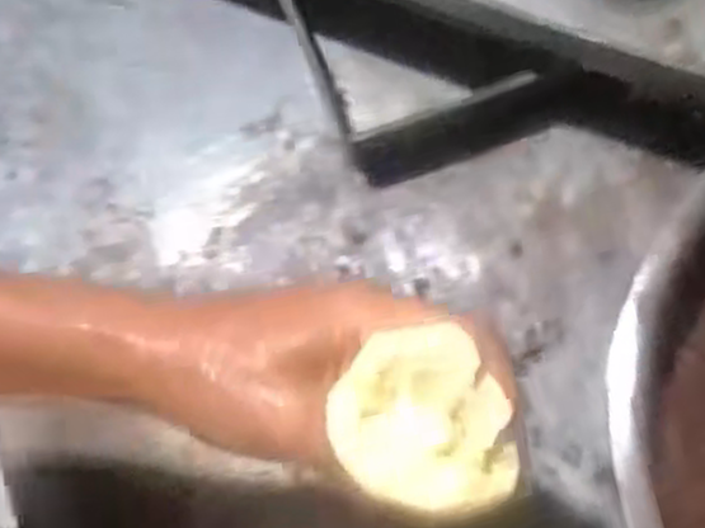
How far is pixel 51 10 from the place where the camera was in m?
0.75

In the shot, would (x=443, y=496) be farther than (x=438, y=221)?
No

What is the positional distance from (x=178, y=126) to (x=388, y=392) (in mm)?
391

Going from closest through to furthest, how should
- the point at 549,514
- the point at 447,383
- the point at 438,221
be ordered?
1. the point at 447,383
2. the point at 549,514
3. the point at 438,221

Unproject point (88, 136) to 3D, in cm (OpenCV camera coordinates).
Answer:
(-18.1, -9.0, 71.9)

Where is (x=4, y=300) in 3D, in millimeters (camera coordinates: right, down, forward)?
(-129, 12, 403)

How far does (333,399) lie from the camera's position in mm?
377

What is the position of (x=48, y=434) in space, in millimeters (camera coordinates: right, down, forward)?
(-180, 101, 656)

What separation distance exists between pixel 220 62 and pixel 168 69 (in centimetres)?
3.8

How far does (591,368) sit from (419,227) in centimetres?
14.5

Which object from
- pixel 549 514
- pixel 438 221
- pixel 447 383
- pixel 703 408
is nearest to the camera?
pixel 447 383

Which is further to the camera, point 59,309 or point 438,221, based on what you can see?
point 438,221

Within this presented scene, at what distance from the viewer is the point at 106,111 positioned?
2.377 ft

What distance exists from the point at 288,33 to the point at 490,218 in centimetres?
19.7

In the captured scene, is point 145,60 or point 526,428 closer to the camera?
point 526,428

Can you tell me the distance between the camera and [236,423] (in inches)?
15.15

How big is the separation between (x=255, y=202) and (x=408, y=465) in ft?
1.12

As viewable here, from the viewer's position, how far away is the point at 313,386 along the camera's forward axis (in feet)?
1.25

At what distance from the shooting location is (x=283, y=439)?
14.96 inches

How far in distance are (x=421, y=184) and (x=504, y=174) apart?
0.06m

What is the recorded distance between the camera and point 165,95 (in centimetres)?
72.3

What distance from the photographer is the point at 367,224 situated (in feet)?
2.22

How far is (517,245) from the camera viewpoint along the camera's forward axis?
2.128 ft
